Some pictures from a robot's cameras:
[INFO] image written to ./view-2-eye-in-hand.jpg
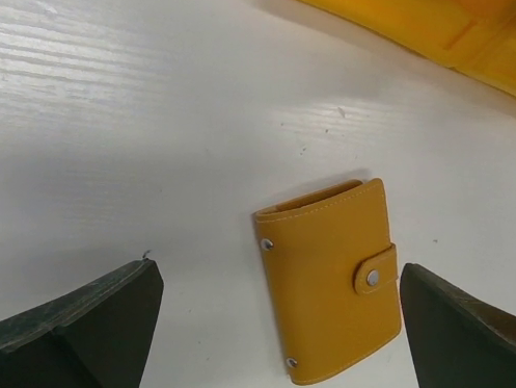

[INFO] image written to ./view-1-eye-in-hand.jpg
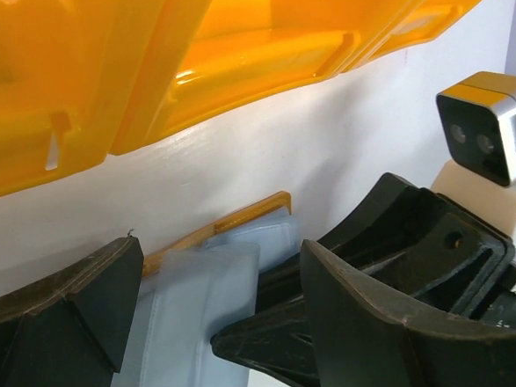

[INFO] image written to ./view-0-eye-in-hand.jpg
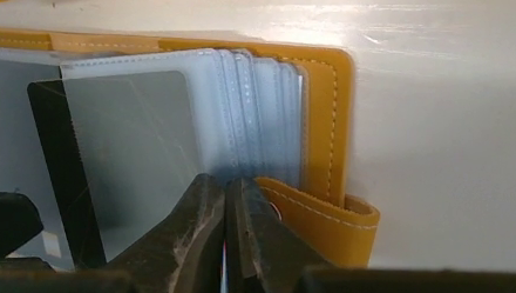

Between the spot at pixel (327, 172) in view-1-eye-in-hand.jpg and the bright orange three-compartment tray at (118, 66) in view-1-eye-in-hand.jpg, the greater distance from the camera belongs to the spot at pixel (327, 172) in view-1-eye-in-hand.jpg.
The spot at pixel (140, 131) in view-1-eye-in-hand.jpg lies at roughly 103 millimetres from the camera.
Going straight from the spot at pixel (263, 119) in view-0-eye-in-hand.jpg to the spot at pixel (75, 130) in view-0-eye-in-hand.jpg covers 68 millimetres.
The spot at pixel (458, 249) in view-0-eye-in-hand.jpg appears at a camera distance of 142 millimetres.
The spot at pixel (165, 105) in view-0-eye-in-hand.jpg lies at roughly 151 millimetres from the camera.
